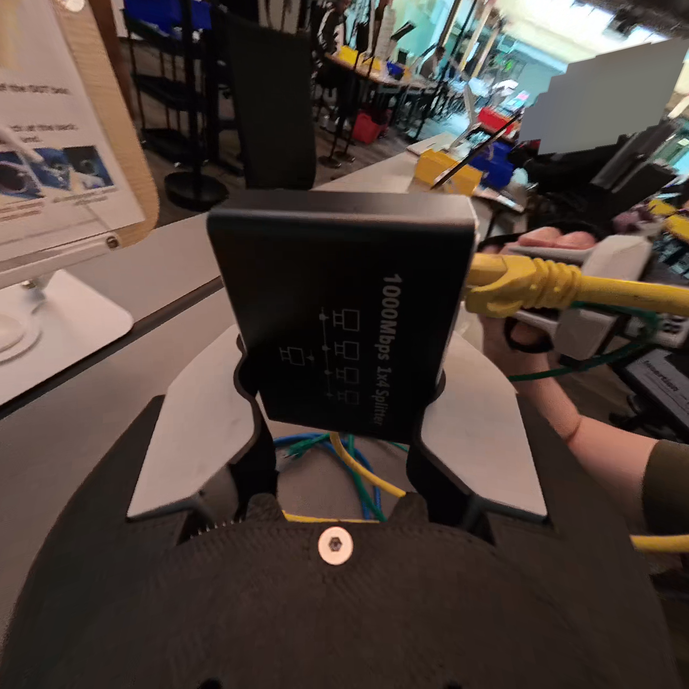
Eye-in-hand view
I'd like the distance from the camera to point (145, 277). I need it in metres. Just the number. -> 0.439
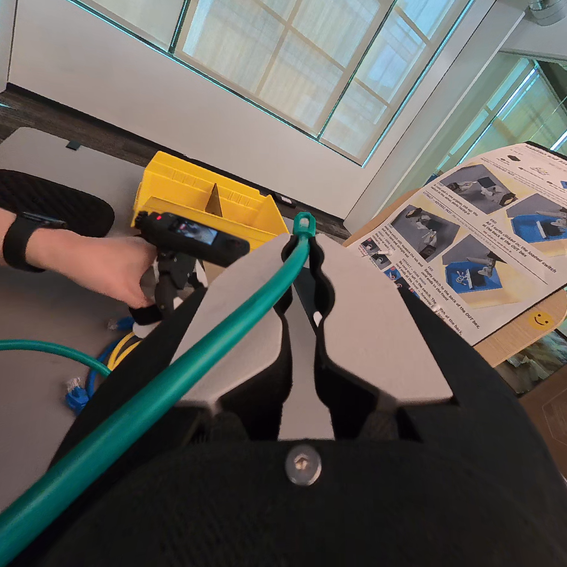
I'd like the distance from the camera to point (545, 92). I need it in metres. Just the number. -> 3.459
